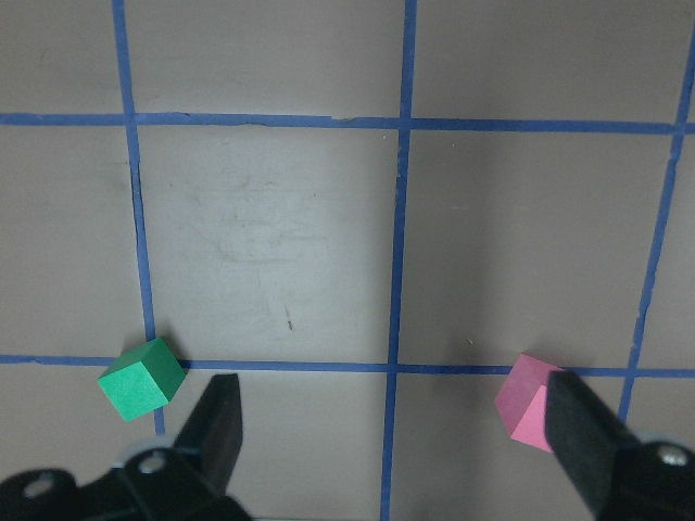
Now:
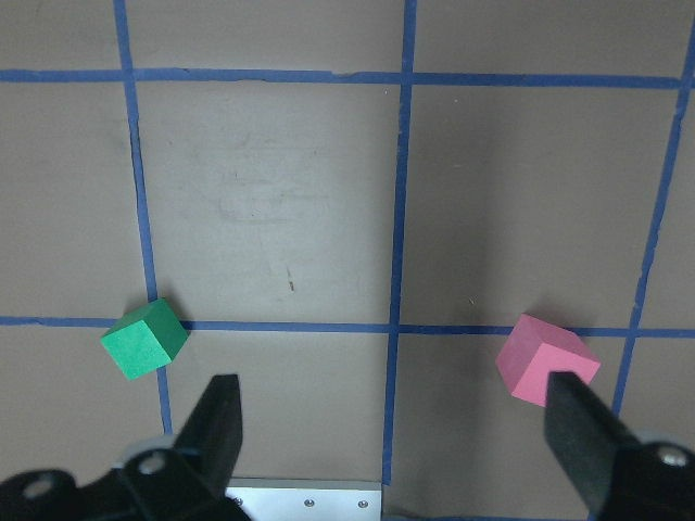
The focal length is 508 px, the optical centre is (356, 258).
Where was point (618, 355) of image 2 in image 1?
[617, 395]
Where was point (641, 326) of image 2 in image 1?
[639, 366]
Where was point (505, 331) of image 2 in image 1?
[504, 371]
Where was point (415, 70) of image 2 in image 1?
[413, 115]
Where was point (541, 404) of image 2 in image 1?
[541, 446]
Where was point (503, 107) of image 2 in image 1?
[500, 152]
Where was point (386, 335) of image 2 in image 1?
[384, 375]
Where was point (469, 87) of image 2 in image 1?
[466, 132]
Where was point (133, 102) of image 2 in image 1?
[134, 145]
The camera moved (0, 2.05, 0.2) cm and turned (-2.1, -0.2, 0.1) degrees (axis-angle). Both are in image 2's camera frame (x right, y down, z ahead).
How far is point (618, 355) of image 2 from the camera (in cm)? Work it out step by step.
Same point in image 1: (617, 395)
Lens distortion: small
Corrected for the turn = (617, 395) rotated by (2.1, 0.2, -0.1) degrees = (617, 375)
Shift in y = 375 - 355 = 20 px
Pixels from centre = 375 - 258 = 117 px
Depth = (focal length × move down - pixels from centre × move ahead) / shift = (508 × 2.05 - 117 × 0.2) / 20 = (1041.4 - 23.4) / 20 = 1018 / 20 = 50.9 cm
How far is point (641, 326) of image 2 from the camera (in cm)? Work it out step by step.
Same point in image 1: (639, 366)
Lens distortion: small
Corrected for the turn = (639, 366) rotated by (2.1, 0.2, -0.1) degrees = (639, 346)
Shift in y = 346 - 326 = 20 px
Pixels from centre = 346 - 258 = 88 px
Depth = (focal length × move down - pixels from centre × move ahead) / shift = (508 × 2.05 - 88 × 0.2) / 20 = (1041.4 - 17.6) / 20 = 1023.8 / 20 = 51.2 cm
